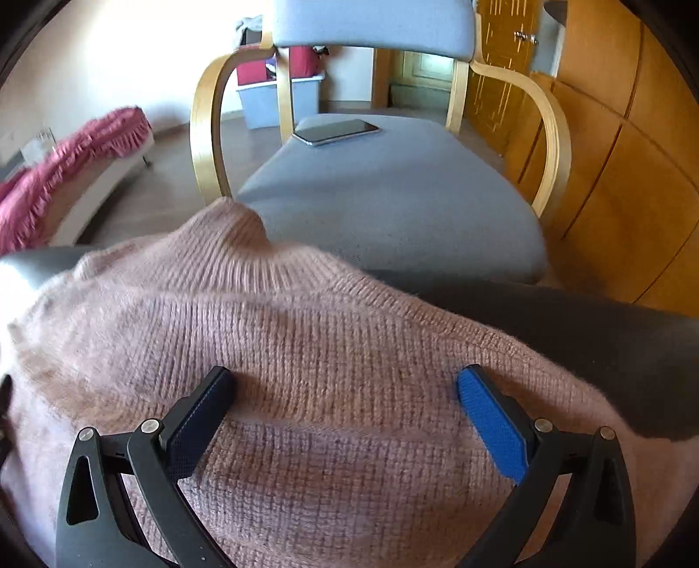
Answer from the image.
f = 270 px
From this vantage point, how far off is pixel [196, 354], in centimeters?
10.9 centimeters.

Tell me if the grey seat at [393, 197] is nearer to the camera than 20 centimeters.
Nope.

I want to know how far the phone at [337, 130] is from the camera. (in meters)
0.469 meters.

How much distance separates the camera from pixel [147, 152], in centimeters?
133.4 centimeters.

